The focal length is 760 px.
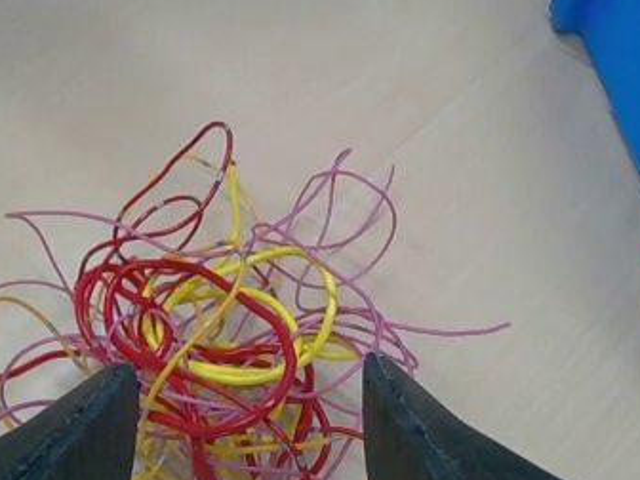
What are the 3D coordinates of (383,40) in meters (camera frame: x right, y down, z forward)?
(0.029, -0.091, 0.351)

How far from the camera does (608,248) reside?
0.965 ft

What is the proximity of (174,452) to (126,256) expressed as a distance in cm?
8.0

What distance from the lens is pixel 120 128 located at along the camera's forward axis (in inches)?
12.60

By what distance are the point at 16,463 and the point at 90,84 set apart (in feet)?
0.887

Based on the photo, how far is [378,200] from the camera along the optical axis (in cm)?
30.3

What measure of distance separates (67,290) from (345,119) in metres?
0.135

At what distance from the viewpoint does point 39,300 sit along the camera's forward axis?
0.902 feet

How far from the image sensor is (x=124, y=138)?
31.8 centimetres

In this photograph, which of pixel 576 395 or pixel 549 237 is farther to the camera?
pixel 549 237

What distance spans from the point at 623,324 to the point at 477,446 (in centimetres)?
20.0

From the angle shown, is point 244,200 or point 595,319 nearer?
point 595,319

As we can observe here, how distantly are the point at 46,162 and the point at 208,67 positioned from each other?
84 millimetres

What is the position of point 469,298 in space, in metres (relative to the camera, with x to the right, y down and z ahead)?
(0.055, 0.022, 0.281)

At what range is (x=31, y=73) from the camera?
336mm

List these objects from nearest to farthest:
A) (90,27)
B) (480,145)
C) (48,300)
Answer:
(48,300) < (480,145) < (90,27)

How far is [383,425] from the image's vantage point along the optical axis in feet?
0.385

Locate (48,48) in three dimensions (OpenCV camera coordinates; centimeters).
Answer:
(-12.5, -8.8, 34.4)

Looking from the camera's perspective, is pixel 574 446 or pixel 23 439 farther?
pixel 574 446

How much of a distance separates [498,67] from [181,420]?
224mm

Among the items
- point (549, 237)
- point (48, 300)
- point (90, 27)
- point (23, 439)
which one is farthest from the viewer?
point (90, 27)

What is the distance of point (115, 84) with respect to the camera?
333 mm

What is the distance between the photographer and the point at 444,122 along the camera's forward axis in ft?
1.067
